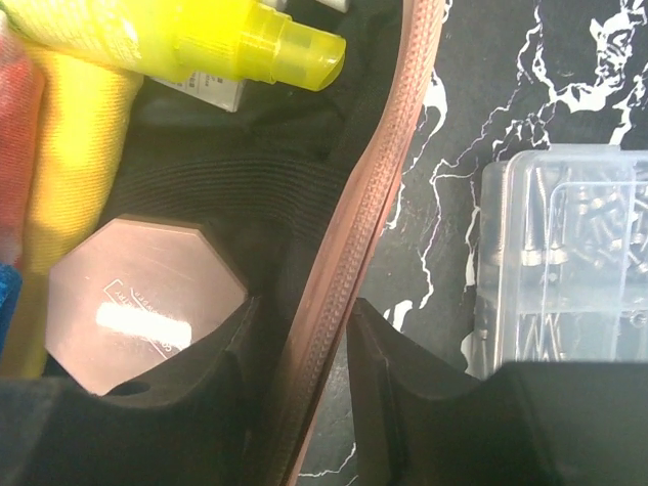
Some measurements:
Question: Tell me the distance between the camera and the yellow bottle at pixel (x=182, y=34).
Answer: It's about 0.112 meters away.

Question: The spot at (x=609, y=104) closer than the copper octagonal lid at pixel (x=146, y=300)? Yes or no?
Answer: no

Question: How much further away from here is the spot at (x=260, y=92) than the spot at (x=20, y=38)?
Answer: Estimated 0.039 meters.

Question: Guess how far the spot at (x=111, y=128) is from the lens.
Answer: I'd say 0.147 meters.

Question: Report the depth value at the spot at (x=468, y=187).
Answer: It's 0.219 meters away.

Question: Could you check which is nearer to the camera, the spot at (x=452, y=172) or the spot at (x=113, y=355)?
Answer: It looks like the spot at (x=113, y=355) is nearer.

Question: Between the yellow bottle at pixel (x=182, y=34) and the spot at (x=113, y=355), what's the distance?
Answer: I get 0.099 meters.

